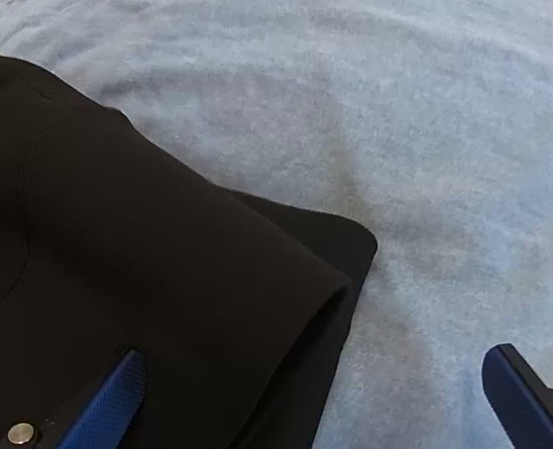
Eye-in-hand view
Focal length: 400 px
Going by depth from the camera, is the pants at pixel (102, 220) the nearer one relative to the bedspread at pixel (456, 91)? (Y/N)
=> Y
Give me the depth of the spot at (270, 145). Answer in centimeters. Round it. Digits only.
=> 16
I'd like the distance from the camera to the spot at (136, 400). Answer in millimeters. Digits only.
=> 101
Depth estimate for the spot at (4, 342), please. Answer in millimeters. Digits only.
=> 118
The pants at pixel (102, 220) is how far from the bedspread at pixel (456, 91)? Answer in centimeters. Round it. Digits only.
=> 16
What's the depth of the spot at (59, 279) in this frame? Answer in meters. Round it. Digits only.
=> 0.13
